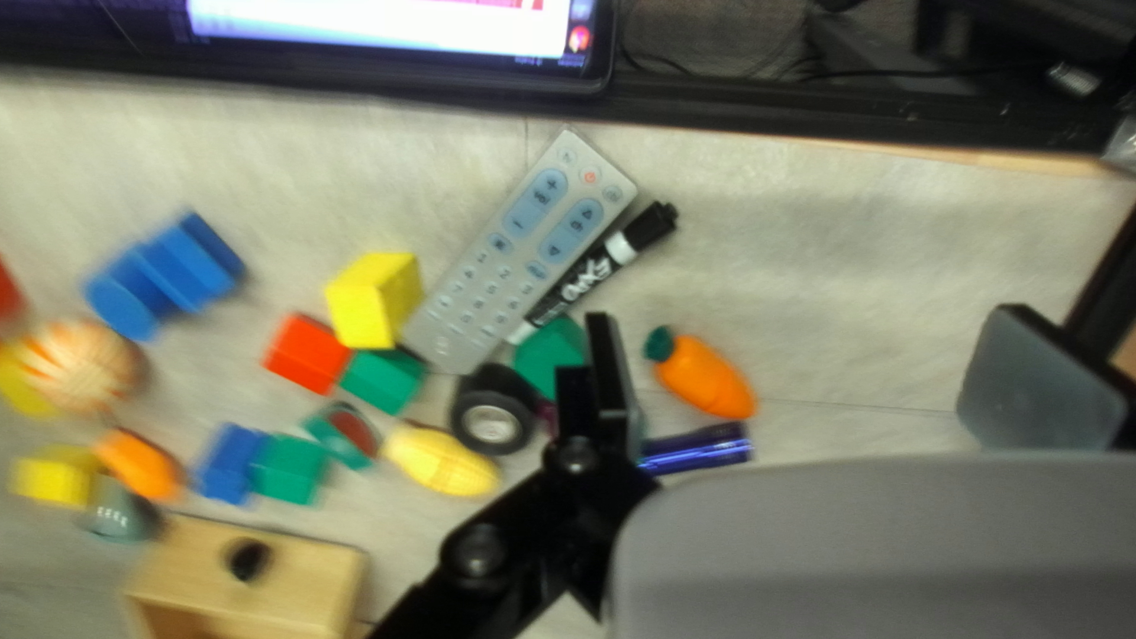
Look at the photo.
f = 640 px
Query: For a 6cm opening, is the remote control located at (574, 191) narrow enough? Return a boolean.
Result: True
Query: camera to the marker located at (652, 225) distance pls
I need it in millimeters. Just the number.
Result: 324
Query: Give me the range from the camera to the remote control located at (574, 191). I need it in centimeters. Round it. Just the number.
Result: 32
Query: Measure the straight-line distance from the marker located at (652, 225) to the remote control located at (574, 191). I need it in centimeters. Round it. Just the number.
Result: 4
